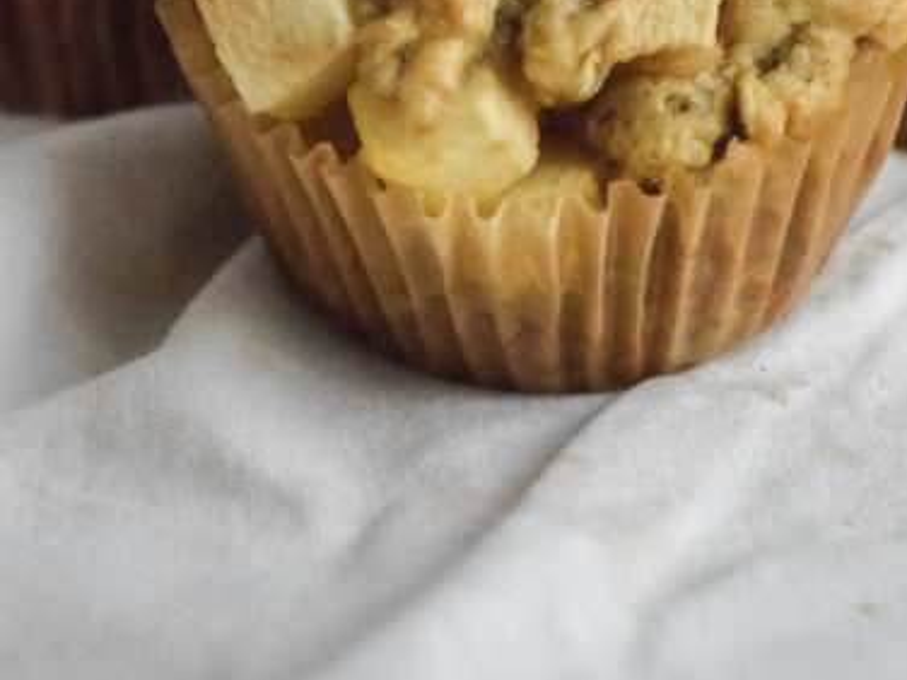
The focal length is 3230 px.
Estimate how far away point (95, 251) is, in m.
0.322
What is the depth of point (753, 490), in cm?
29.0
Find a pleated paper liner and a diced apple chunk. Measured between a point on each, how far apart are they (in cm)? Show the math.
Pleated paper liner: at (572, 249), depth ≈ 29.3 cm
Diced apple chunk: at (278, 15), depth ≈ 28.8 cm
Gap across the image ≈ 3.4 cm
Depth gap = 29.3 - 28.8 = 0.5 cm
Distance = √(gap across the image² + depth gap²) = √(3.4² + 0.5²) = 3.4 cm
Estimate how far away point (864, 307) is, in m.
0.314
